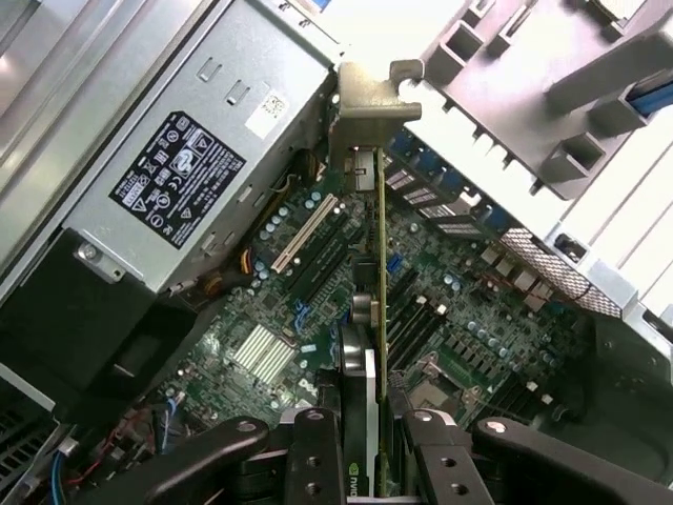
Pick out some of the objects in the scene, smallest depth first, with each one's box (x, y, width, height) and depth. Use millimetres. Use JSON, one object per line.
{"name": "silver heatsink", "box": [233, 324, 62, 60], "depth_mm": 388}
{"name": "green motherboard", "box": [162, 181, 425, 246], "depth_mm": 398}

